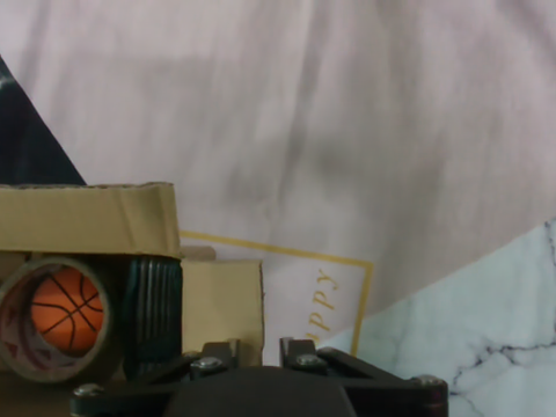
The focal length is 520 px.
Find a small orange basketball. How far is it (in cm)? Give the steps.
Position in the image: (67, 313)
Endpoints: (40, 283), (95, 338)
Span in pixels = √((95 − 40)² + (338 − 283)²) = 78 px
True span ≈ 5.7 cm
Distance = focal length × true span ÷ span in pixels = 520 × 5.7 ÷ 78 = 38.0 cm
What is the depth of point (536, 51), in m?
0.434
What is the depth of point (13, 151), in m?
0.433
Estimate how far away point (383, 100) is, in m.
0.433
